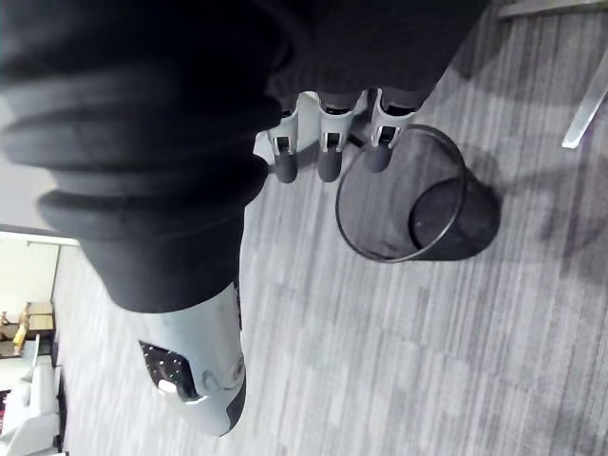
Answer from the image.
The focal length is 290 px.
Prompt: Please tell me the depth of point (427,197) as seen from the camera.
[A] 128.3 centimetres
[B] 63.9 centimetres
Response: [B]

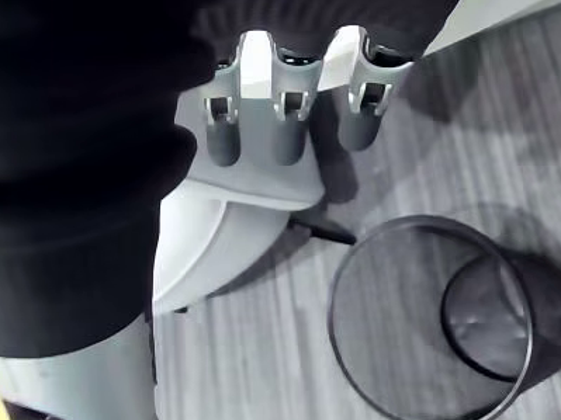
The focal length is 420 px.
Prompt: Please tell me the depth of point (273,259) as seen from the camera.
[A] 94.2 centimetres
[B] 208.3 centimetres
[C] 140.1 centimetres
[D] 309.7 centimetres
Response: [A]

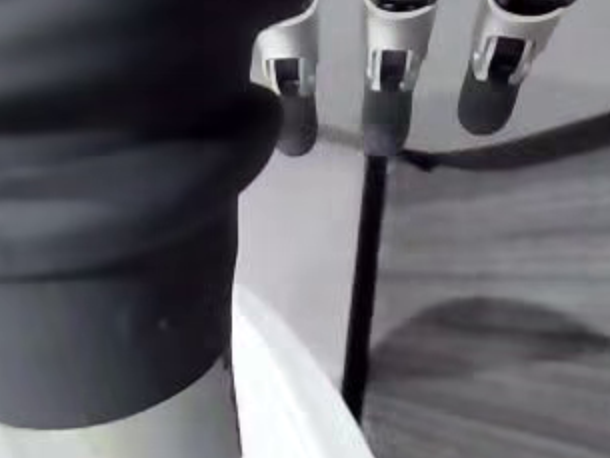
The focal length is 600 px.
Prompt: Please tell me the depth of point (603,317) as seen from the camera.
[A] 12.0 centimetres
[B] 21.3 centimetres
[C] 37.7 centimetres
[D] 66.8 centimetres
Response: [D]

